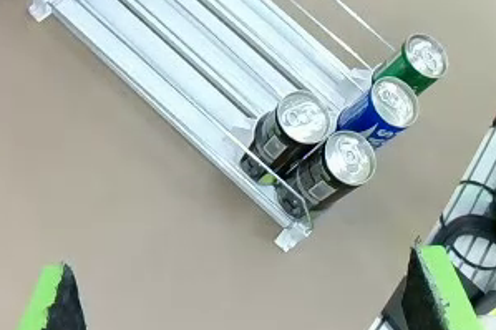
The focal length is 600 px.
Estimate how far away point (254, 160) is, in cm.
58.5
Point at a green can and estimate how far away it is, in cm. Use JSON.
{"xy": [420, 63], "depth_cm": 56.7}
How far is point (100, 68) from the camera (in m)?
0.635
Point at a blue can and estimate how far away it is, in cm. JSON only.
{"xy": [387, 108], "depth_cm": 53.3}
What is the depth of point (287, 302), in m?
0.578
